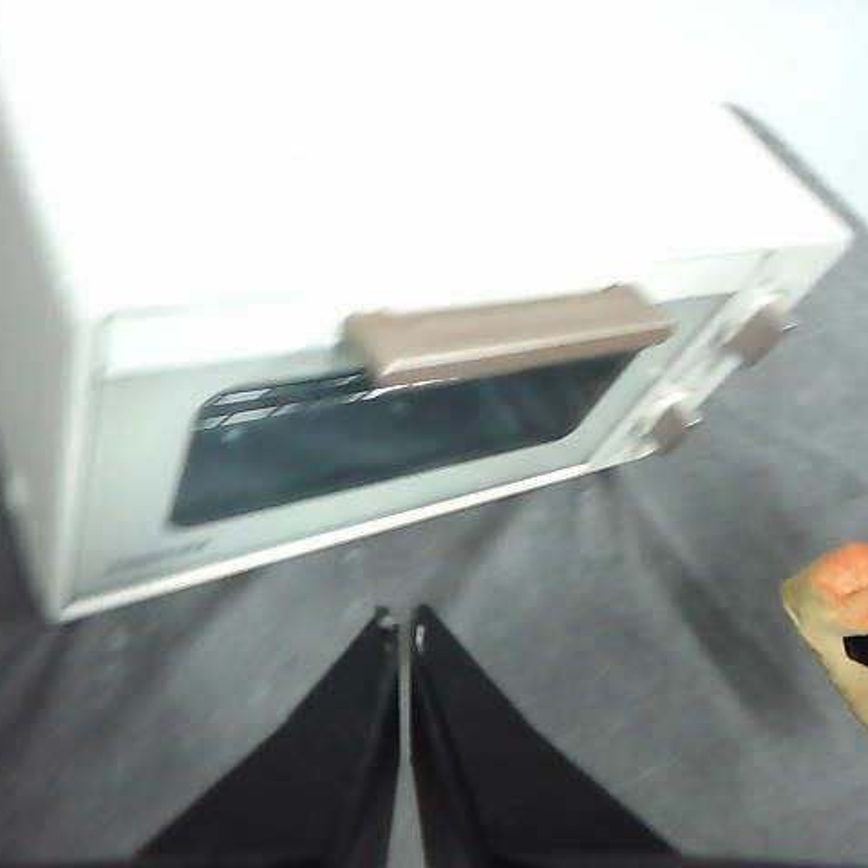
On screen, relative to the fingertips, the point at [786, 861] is lower.
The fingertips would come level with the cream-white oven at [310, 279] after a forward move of 127 millimeters.
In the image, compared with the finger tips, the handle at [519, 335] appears higher.
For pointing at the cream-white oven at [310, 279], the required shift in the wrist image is up.
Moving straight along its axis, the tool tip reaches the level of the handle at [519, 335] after 158 millimeters.
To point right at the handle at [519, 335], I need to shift 39 millimeters to the right and 6 millimeters up.
